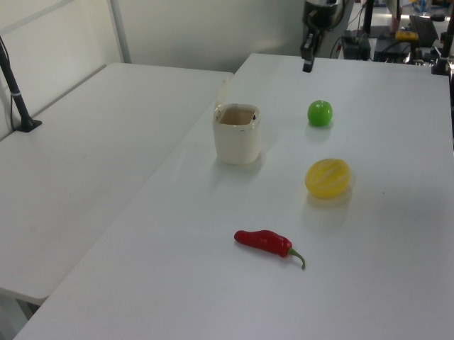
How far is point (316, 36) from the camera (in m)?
1.026
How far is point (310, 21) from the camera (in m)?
1.000
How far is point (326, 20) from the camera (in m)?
0.990
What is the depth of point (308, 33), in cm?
101.6
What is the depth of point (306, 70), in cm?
110.4
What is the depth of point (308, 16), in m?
0.998
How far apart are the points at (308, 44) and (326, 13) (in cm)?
7.9
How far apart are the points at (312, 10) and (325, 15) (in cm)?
3.2
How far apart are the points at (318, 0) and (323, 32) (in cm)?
10.6
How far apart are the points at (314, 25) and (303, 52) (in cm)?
6.4
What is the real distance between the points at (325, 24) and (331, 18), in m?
0.018
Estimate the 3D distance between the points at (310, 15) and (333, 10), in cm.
5.3
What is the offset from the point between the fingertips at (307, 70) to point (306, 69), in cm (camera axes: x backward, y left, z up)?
1.6, 0.5, -0.2
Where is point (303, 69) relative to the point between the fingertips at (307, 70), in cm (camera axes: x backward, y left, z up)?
1.3, 1.2, 0.1
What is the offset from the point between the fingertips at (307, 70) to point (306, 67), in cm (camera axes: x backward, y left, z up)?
1.7, 0.7, 0.3
